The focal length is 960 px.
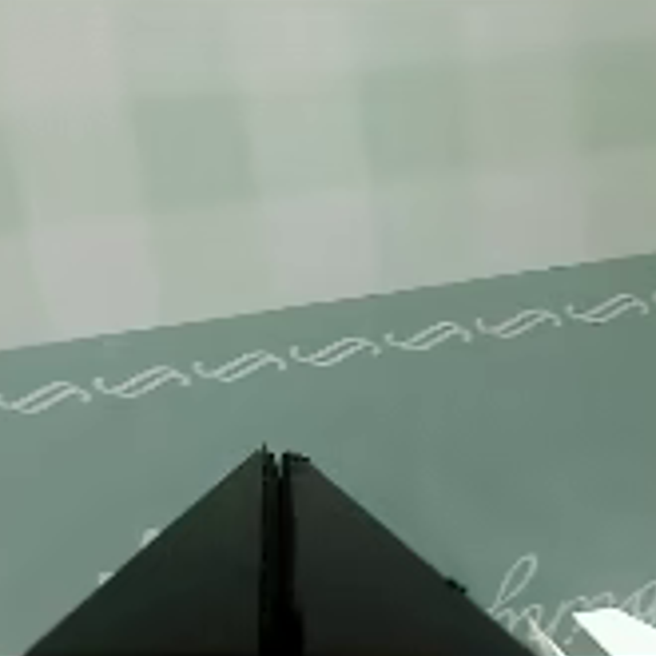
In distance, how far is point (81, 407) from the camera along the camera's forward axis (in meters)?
0.327

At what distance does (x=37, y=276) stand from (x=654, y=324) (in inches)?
8.84

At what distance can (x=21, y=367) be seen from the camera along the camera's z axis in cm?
32.1

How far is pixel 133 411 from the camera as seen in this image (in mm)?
331

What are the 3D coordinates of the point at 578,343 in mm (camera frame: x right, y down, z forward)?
(93, 6, 358)

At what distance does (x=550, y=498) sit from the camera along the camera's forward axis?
0.366m

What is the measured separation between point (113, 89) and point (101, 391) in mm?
102

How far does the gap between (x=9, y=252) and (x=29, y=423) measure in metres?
0.059

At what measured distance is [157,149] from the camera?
0.318 meters

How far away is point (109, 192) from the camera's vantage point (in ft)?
1.041

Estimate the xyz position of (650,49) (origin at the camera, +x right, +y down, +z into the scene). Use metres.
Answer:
(0.114, -0.099, 0.344)

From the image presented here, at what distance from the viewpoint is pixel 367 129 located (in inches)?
12.99

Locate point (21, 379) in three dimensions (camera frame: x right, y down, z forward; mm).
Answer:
(-104, 18, 322)

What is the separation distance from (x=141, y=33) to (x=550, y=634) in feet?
0.886

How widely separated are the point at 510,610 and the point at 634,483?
2.69 inches

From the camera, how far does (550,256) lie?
0.351 metres

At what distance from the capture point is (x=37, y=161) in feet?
1.021

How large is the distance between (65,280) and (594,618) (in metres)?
0.240
